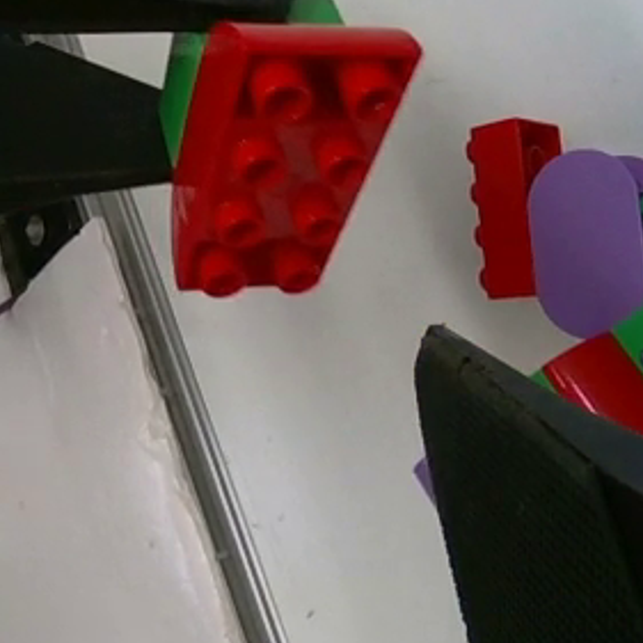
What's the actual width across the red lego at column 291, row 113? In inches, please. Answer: Around 1.3 inches
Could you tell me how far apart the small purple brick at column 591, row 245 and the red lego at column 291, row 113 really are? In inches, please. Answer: Around 7.4 inches
